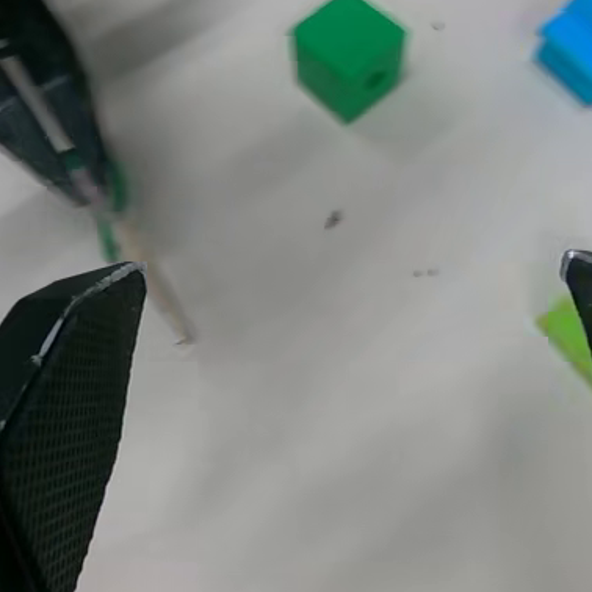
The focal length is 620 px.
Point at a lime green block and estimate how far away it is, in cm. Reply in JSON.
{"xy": [348, 49], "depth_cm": 20.8}
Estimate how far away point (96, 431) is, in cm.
7.8
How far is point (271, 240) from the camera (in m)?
0.204
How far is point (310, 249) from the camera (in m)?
0.202
